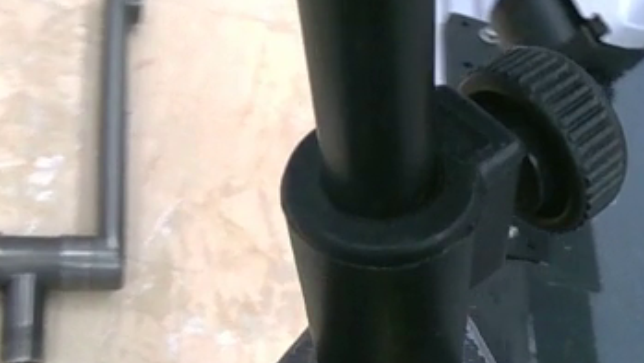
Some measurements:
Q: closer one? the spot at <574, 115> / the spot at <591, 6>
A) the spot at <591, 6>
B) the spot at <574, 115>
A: B
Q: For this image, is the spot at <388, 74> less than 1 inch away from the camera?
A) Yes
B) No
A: B
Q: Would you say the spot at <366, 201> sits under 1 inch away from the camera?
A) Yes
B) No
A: B
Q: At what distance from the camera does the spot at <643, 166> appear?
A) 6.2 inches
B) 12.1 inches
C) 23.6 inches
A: C
